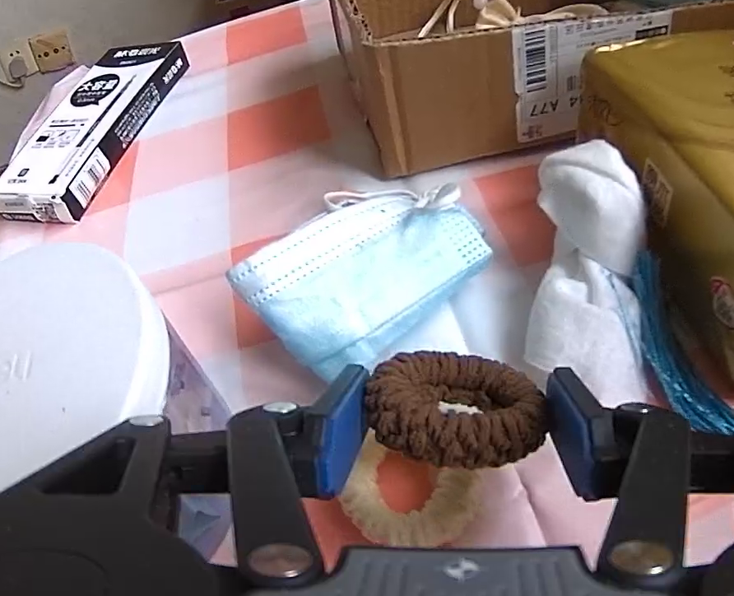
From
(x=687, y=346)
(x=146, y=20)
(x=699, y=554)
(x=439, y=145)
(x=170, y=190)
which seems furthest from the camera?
(x=146, y=20)

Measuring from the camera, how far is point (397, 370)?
14.4cm

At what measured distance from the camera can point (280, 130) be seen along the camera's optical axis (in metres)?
0.316

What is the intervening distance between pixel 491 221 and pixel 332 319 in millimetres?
90

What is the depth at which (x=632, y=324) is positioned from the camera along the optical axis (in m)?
0.176

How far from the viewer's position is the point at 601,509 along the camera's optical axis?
0.536ft

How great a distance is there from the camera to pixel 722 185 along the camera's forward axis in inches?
6.12

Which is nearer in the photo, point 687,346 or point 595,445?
point 595,445

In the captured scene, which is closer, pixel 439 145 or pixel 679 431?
pixel 679 431

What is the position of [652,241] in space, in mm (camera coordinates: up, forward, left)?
(19, 204, -102)

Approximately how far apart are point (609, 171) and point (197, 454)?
5.92 inches

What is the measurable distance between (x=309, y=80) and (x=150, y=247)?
5.48 inches

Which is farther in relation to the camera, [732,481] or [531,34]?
[531,34]

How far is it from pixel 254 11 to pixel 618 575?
104.7 centimetres

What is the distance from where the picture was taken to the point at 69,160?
30.4cm

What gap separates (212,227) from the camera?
0.276 m

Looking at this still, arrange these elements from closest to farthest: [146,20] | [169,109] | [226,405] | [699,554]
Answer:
[699,554] → [226,405] → [169,109] → [146,20]

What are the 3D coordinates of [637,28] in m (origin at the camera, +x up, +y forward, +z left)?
(0.112, 0.220, -0.111)

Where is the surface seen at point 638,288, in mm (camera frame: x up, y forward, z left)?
(2, 185, -87)

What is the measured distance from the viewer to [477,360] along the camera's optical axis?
14.8 centimetres

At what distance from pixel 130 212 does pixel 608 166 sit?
0.753 feet

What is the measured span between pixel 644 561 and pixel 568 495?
11.6 centimetres

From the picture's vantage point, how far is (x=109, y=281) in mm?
164
